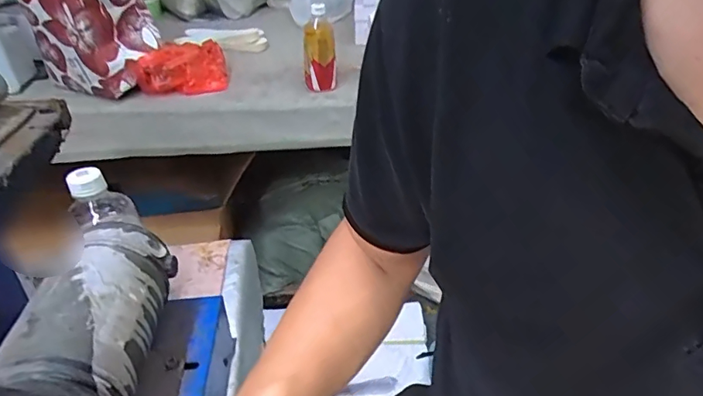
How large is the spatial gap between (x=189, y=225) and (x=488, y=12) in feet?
3.690

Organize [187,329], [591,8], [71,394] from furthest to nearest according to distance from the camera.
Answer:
[187,329] > [71,394] > [591,8]

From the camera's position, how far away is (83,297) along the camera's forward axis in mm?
346

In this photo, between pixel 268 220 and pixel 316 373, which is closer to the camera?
pixel 316 373

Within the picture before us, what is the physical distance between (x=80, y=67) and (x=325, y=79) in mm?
507

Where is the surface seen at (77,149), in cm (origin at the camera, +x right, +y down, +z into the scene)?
(-58.1, -10.2, 106.4)

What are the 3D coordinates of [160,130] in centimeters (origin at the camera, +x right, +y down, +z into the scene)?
(-40.4, -14.3, 105.4)

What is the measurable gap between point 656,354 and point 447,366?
0.663 feet

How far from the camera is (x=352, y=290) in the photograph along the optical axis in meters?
0.419

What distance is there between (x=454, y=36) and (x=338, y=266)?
0.249 metres

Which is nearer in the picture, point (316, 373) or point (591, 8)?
point (591, 8)

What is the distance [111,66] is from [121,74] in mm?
27

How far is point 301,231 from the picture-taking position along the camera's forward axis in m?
1.463

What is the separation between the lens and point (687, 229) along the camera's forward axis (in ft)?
0.615

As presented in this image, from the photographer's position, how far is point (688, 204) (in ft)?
0.601

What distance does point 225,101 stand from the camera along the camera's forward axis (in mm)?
1080

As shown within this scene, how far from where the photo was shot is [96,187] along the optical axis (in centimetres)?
48.3

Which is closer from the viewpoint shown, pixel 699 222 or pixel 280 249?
pixel 699 222

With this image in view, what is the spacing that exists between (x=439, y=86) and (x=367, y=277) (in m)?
0.219

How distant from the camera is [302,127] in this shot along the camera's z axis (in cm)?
108.8

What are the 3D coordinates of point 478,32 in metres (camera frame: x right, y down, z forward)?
(0.062, -0.081, 0.237)

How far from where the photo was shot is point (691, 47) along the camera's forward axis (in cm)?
17.5

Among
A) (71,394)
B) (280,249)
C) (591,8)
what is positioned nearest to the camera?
(591,8)
